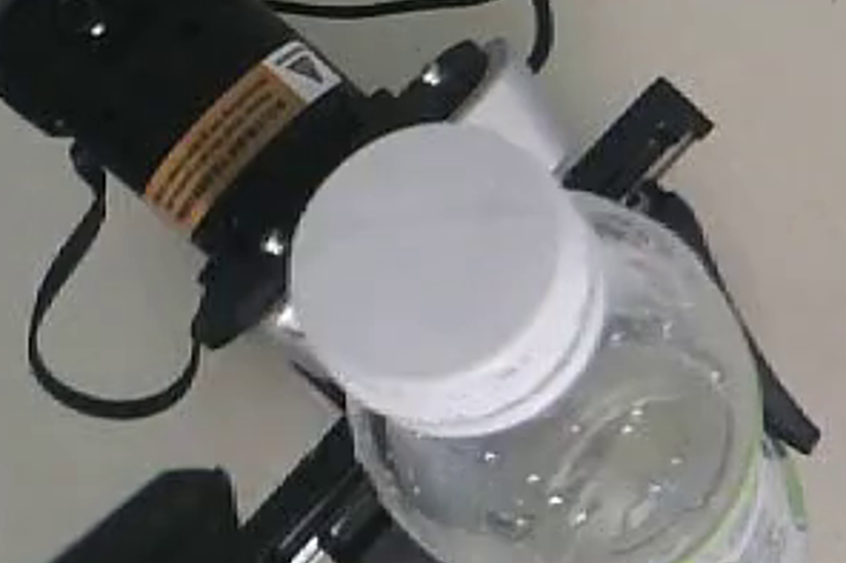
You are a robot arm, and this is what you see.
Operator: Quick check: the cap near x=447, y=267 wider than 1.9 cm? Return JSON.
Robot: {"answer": true}
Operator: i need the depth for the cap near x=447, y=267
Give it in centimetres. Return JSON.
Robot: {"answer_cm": 18.2}
